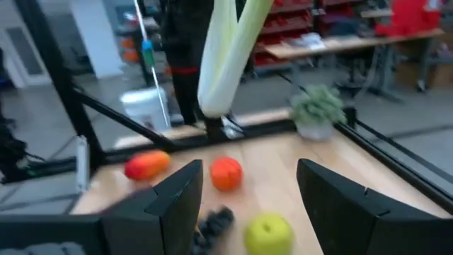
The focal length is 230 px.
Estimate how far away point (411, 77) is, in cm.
285.2
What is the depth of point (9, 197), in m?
1.978
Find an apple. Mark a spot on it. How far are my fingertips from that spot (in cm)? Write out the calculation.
Where the fingertips would meet: at (249, 167), depth: about 10.9 cm
Apple: at (267, 236), depth: about 32.2 cm
Forward = object depth - fingertip depth = 32.2 - 10.9 = 21.3 cm
Right of the fingertips: about 4.7 cm
Down from the fingertips: about 13.4 cm
Straight-line distance = sqrt(forward^2 + right^2 + down^2) = sqrt(21.3^2 + 4.7^2 + 13.4^2) = 25.6 cm
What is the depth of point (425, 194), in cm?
41.2
